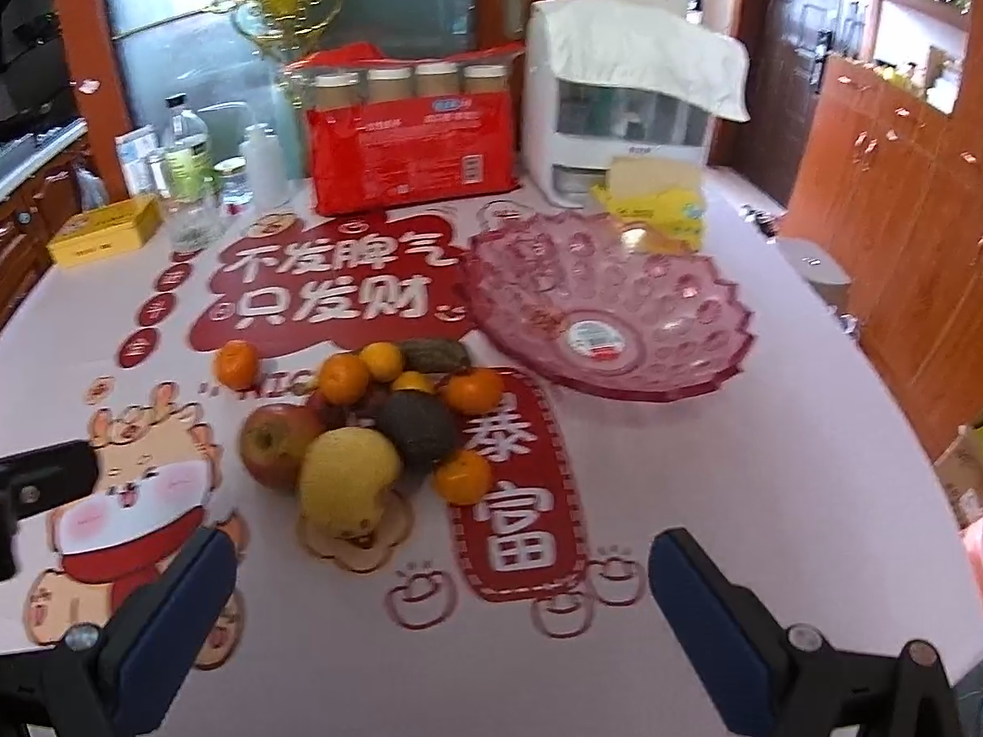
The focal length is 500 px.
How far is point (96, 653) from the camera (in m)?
0.06
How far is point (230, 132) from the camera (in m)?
0.66
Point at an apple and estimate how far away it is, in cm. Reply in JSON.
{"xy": [276, 443], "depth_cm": 32.5}
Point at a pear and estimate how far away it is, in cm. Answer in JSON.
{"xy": [348, 478], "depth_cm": 29.4}
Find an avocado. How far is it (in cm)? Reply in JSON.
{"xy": [418, 430], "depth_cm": 32.5}
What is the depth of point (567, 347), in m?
0.46
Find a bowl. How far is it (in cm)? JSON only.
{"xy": [611, 308], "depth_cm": 49.2}
